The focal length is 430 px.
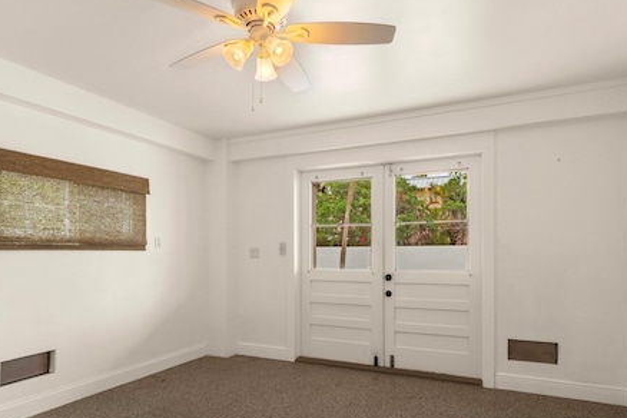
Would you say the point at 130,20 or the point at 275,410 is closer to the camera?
the point at 130,20

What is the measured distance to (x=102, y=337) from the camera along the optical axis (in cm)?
368

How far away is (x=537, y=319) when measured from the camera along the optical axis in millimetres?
3598

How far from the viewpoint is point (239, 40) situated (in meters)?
2.28

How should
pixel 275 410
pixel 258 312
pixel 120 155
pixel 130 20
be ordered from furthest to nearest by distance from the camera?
pixel 258 312, pixel 120 155, pixel 275 410, pixel 130 20

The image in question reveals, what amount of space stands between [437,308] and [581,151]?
70.9 inches

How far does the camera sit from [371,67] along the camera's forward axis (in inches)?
122

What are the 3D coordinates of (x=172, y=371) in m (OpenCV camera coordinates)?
(-1.40, 1.62, 4.19)

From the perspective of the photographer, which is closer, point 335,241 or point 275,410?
point 275,410

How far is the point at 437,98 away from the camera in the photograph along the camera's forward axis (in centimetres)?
373

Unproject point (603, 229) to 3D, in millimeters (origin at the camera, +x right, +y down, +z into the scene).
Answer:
(2302, 174, 3447)

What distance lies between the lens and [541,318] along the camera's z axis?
3.59 meters

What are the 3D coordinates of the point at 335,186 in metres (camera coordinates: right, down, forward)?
(0.24, -0.23, 4.72)

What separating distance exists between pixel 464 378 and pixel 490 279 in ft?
3.07

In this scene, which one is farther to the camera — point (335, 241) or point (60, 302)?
point (335, 241)

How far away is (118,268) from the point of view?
154 inches

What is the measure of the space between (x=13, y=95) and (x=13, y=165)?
0.48 meters

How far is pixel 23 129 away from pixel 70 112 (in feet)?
1.16

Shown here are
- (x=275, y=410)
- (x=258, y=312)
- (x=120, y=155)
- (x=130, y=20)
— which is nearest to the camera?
(x=130, y=20)

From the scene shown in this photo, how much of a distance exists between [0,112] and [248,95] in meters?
1.76

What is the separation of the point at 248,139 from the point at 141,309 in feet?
6.99

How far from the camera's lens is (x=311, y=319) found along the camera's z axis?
4.65 meters

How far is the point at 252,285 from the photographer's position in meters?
4.89
